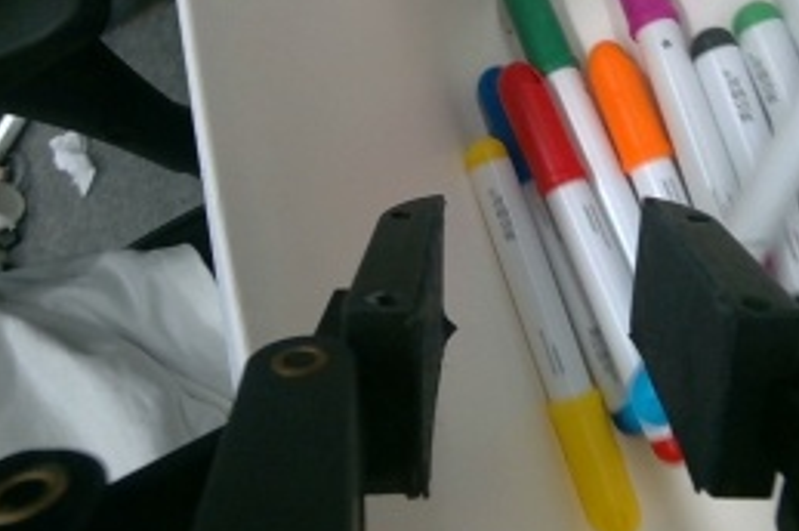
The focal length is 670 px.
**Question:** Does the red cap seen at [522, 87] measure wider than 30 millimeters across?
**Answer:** no

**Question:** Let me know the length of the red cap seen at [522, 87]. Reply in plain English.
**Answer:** Roughly 44 millimeters at its longest.

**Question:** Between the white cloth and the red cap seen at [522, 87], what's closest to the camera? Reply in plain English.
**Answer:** The red cap, by the look of it.

